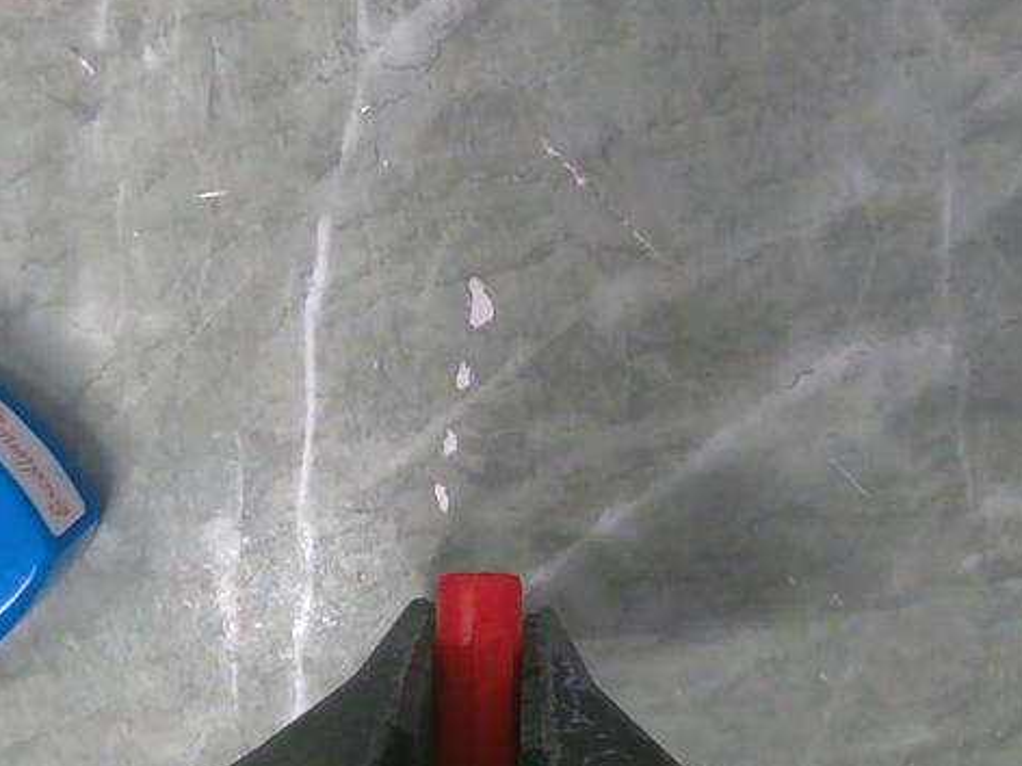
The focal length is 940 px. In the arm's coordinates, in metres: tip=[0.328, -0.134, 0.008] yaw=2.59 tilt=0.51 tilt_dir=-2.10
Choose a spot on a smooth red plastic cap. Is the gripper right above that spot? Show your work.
Smooth red plastic cap: pixel (479, 743)
Spot straight below the gripper: (492, 609)
Offset right in the image ≈ 0.001 m
Offset up in the image ≈ 0.004 m
Image right, in the arm's axes = (cos(yaw), sin(yaw)) = (cos(2.59), sin(2.59)) = (-0.852, 0.524)
Image up, in the arm's axes = (-sin(yaw), cos(yaw)) = (-0.524, -0.852)
Move = offset right · image right + offset up · image up = 0.001 · (-0.852, 0.524) + 0.004 · (-0.524, -0.852) = (-0.003, -0.003) m
New position = tip + move = (0.328, -0.134) + (-0.003, -0.003) = (0.325, -0.137) m
Length of the move = √((-0.003)² + (-0.003)²) = 0.004 m
Lined up (within 0.02 m)? 0.004 < 0.02, so yes
